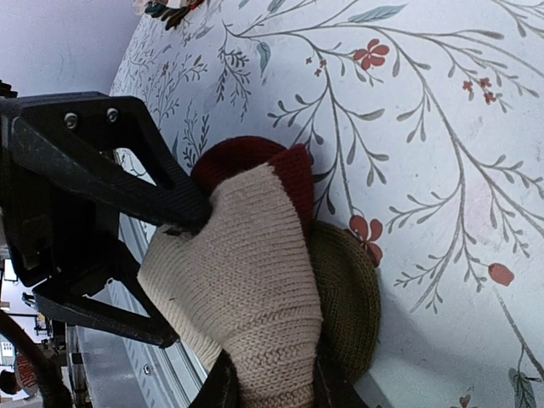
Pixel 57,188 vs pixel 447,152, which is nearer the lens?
pixel 447,152

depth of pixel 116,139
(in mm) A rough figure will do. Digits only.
113

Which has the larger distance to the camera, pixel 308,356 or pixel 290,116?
pixel 290,116

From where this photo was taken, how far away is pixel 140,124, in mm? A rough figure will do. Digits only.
113

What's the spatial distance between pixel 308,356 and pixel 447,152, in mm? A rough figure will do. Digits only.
73

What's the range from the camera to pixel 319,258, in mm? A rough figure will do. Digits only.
103

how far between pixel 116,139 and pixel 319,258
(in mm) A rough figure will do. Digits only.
99

